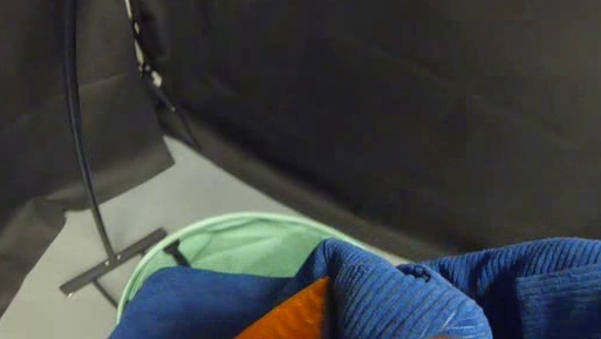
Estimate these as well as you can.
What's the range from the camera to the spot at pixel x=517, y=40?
535 mm
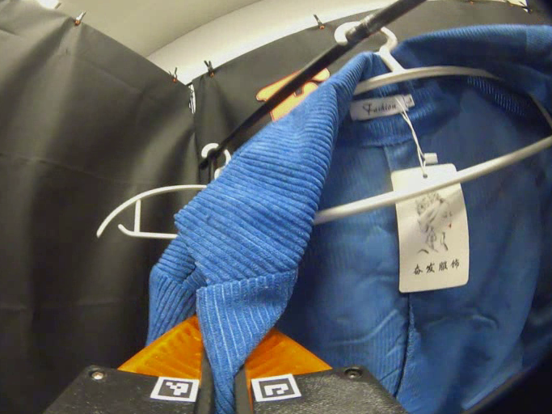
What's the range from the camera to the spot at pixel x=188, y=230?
118 mm
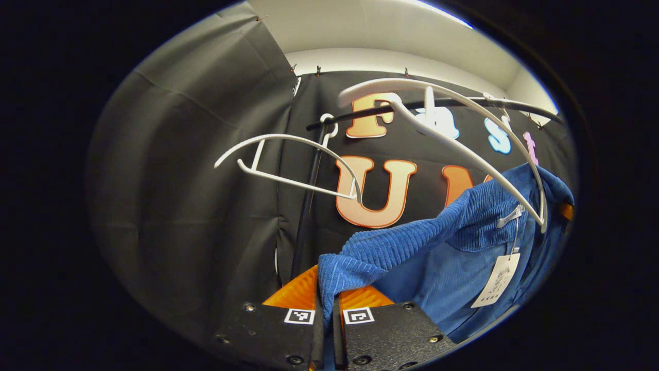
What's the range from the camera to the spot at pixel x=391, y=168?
603 mm
